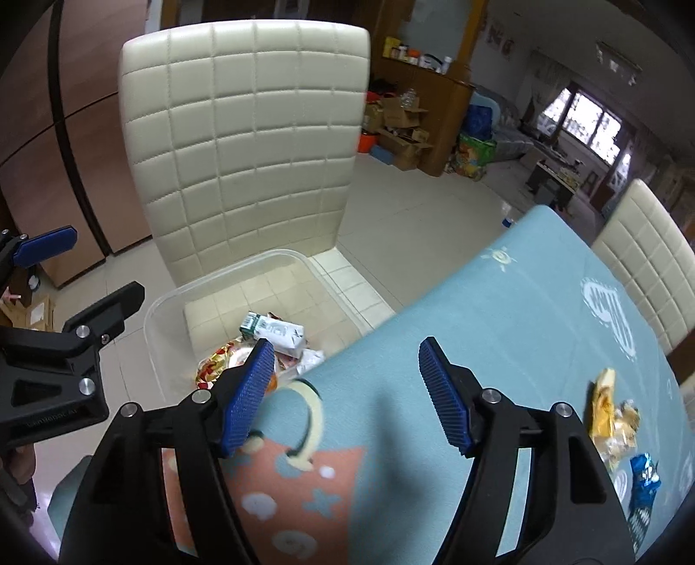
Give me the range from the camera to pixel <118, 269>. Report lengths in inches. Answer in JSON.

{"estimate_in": 39}

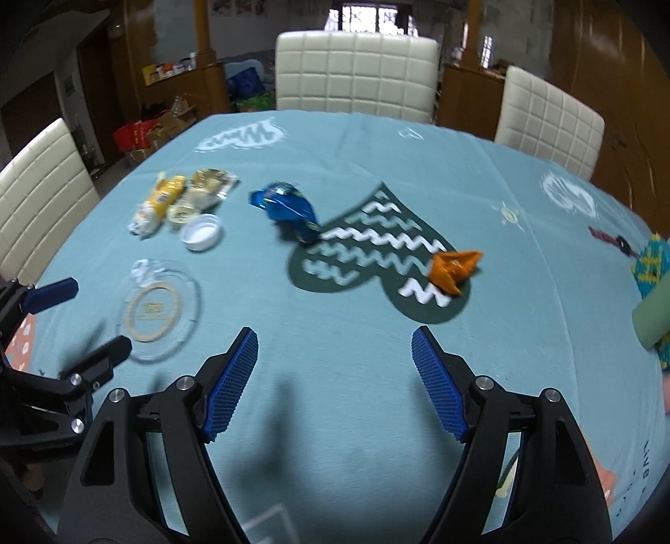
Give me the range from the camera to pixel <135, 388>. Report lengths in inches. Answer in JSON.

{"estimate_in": 5}

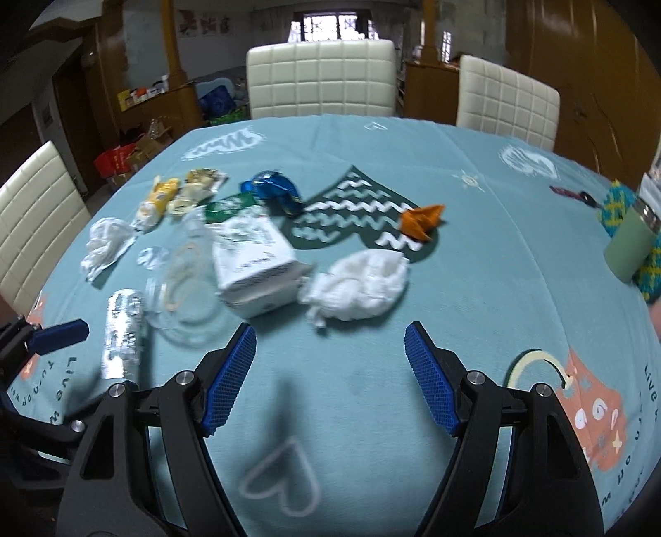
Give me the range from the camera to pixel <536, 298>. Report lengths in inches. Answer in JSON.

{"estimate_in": 7}

